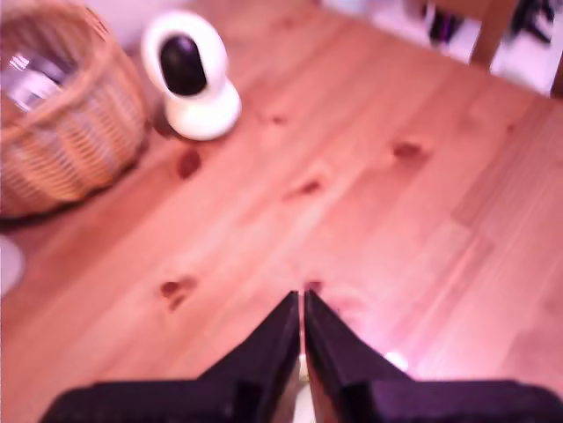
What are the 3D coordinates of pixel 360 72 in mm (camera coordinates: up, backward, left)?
(158, -456, -91)

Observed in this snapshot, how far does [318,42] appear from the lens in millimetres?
487

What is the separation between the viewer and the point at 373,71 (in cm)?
45.5

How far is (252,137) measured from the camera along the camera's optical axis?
16.58 inches

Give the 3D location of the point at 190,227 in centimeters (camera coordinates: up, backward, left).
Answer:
(-1.5, -37.4, 8.4)

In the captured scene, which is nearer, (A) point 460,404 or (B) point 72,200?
(A) point 460,404

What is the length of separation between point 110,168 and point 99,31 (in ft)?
0.397

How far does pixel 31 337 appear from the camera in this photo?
0.333m

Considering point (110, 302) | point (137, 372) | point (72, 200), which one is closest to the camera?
point (137, 372)

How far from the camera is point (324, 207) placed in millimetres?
374

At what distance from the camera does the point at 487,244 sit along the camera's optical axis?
34.4 cm

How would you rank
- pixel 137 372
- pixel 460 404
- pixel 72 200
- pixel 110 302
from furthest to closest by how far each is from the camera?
pixel 72 200 → pixel 110 302 → pixel 137 372 → pixel 460 404

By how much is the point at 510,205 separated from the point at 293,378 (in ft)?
1.064

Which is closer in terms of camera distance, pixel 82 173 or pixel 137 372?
pixel 137 372

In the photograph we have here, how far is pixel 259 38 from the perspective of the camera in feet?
1.636

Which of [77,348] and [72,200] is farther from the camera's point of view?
[72,200]

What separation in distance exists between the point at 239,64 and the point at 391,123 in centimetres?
19.4

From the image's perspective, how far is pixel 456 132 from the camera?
404mm

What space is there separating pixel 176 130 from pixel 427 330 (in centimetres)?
30.5

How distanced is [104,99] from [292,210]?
0.622 feet

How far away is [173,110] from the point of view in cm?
40.1

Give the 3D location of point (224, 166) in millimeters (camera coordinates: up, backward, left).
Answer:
(47, -406, 56)

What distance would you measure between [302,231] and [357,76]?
205 mm
